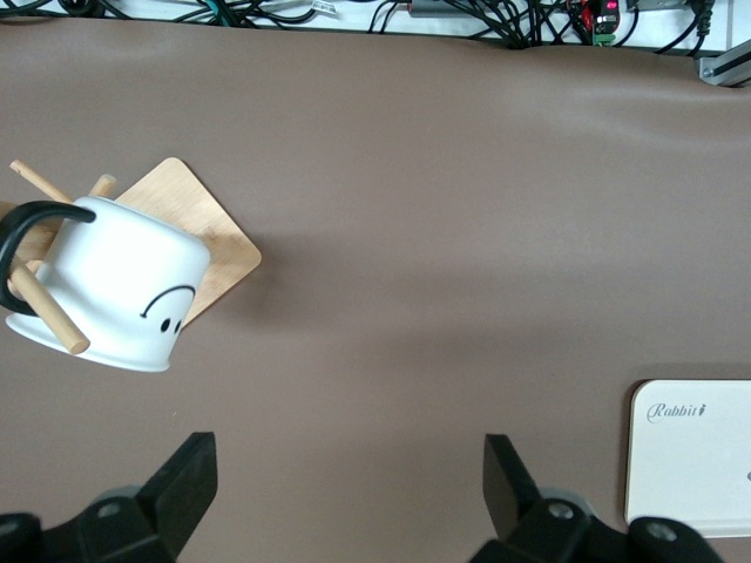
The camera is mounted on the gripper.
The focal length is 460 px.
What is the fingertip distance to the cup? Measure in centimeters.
18.3 cm
